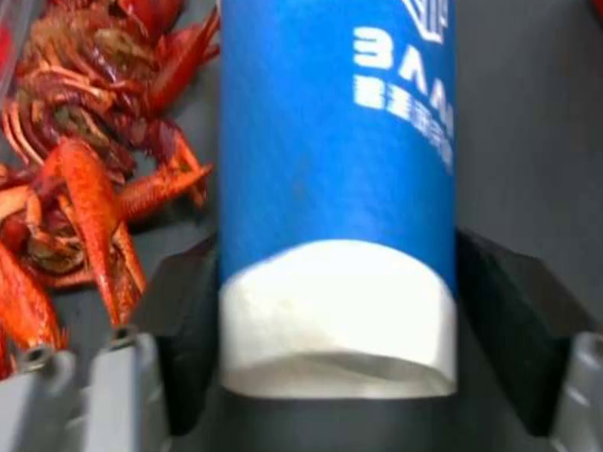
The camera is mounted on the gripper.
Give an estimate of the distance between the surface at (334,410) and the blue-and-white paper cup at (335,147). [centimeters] 6.0 centimetres
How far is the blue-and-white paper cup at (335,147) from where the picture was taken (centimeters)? 8.5 centimetres
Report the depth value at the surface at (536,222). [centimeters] 13.3 centimetres
